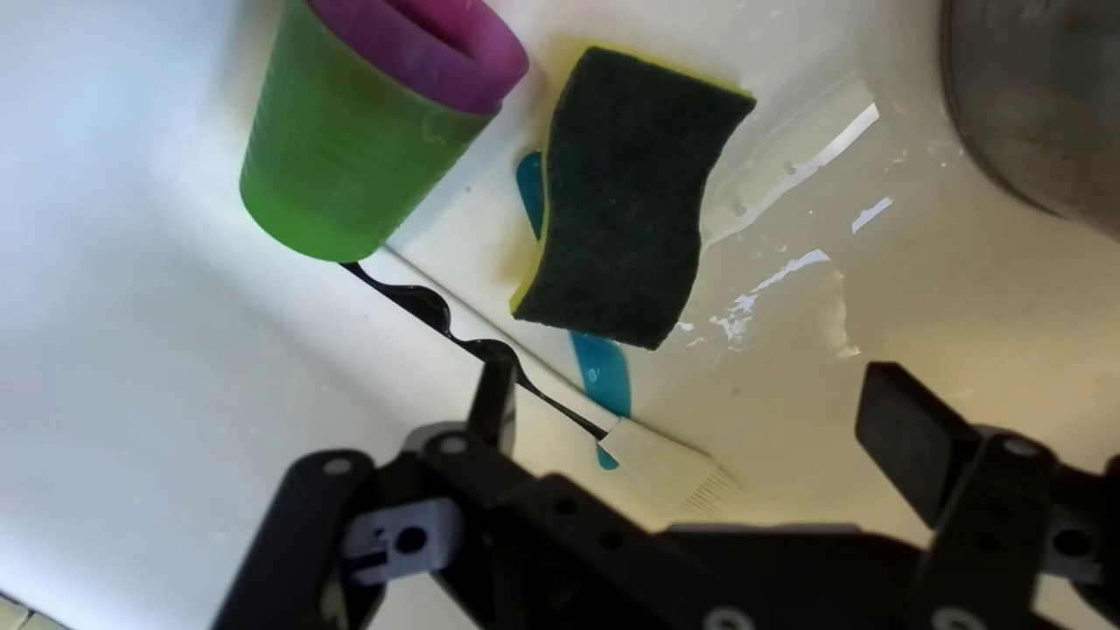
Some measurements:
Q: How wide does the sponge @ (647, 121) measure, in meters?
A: 0.068 meters
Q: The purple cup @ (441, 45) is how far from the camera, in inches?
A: 7.3 inches
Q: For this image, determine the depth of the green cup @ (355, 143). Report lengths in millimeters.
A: 207 millimeters
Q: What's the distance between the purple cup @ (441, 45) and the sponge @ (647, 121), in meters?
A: 0.092 meters
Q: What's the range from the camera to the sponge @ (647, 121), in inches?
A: 9.8 inches
